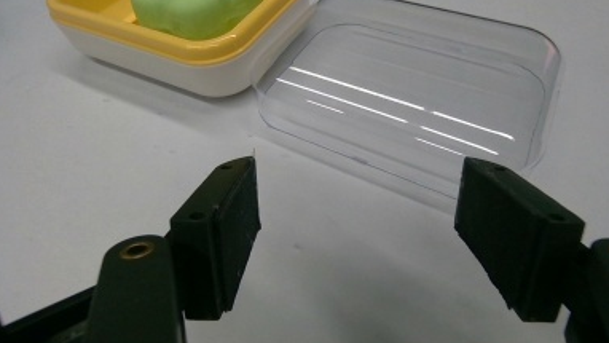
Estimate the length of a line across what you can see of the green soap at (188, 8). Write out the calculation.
Real size ≈ 5.8 cm
Edge pixels: (134, 8), (252, 8)
Size in pixels = 252 − 134 = 118 px
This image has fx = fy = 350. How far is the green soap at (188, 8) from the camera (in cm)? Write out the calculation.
Depth = focal length × real size / size in pixels = 350 × 5.8 / 118 = 17.2 cm
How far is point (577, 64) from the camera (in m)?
0.18
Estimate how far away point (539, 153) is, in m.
0.15
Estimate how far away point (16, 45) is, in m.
0.23
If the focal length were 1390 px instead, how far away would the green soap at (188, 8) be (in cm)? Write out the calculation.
Depth = focal length × real size / size in pixels = 1390 × 5.8 / 118 = 68.3 cm
